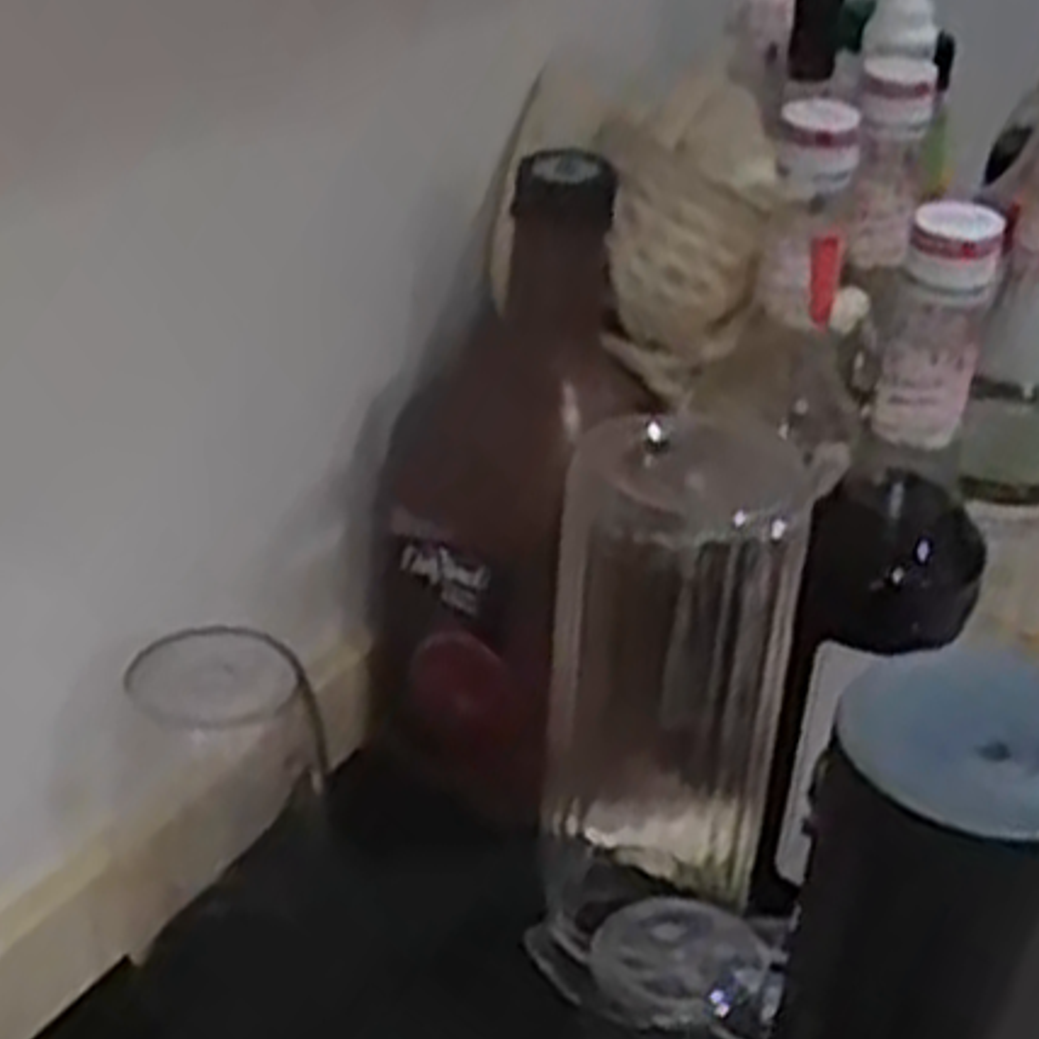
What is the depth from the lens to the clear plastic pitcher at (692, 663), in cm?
69.2
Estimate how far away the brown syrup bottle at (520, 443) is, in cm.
76.2
